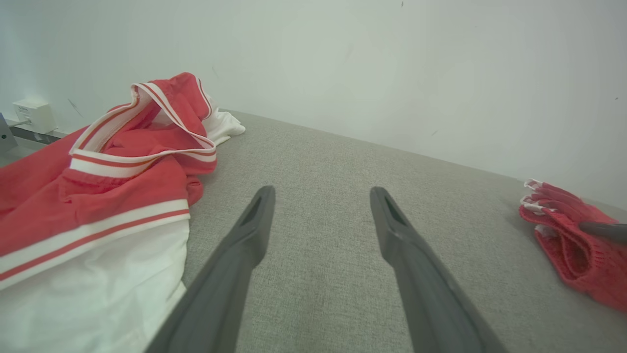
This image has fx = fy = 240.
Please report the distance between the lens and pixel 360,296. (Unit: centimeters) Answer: It's about 19.0 cm away.
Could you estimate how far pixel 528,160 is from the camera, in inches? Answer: Pixel 528,160 sits about 24.6 in away.
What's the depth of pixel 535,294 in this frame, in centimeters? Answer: About 21.8 cm from the camera.
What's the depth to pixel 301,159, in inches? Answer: 13.2 in, roughly.
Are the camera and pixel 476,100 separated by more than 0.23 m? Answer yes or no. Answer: yes
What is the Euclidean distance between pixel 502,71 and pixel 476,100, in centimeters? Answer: Around 7.9 cm, point to point.
